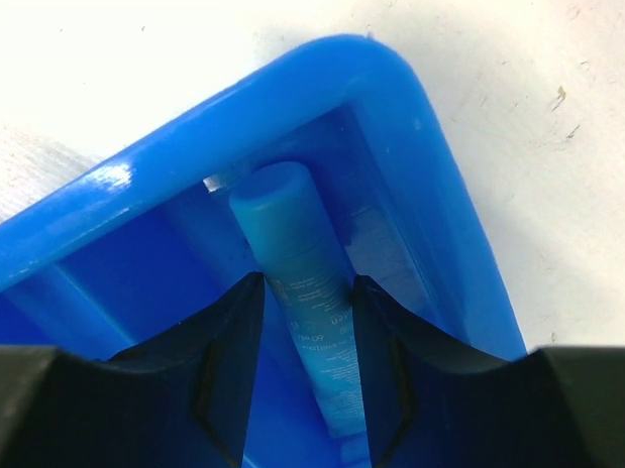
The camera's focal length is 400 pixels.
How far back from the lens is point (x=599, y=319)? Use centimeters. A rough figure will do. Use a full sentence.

The distance from the camera to point (x=599, y=319) is 19cm.

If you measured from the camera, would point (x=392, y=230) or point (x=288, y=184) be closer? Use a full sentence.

In this photo, of point (x=392, y=230) and point (x=288, y=184), the one closer to the camera is point (x=288, y=184).

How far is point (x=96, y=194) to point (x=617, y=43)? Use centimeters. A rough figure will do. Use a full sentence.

The 3D distance between point (x=96, y=194) and point (x=617, y=43) comes to 17cm.

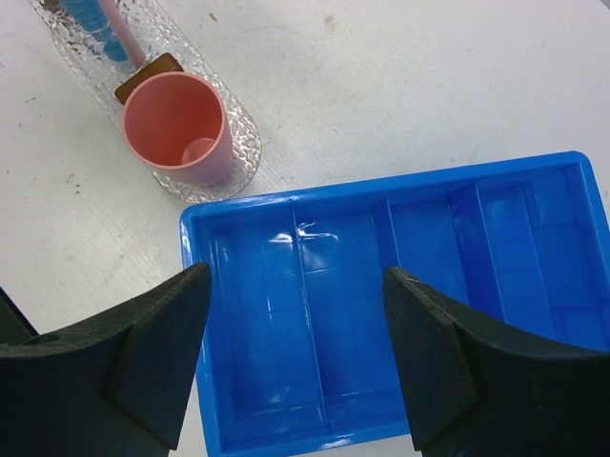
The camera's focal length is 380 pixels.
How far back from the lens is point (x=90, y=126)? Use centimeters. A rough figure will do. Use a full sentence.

The distance from the camera to point (x=90, y=126) is 39cm.

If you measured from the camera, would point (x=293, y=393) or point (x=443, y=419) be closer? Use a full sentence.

In this photo, of point (x=293, y=393) and point (x=443, y=419), the one closer to the camera is point (x=443, y=419).

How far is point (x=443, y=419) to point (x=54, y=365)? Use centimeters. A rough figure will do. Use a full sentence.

The 3D distance between point (x=443, y=419) and point (x=54, y=365) comes to 8cm.

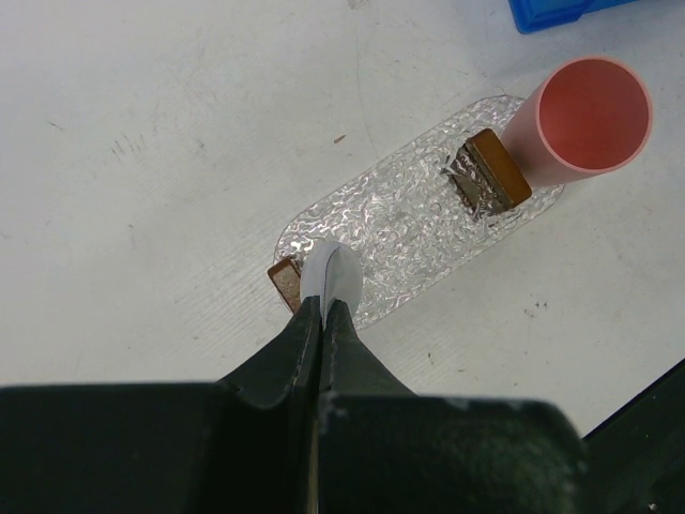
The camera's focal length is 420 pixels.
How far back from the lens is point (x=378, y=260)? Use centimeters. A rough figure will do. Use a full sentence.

The distance from the camera to point (x=378, y=260) is 37cm.

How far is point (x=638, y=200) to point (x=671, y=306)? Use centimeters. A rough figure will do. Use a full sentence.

The 3D distance between point (x=638, y=200) and point (x=671, y=306) comes to 10cm.

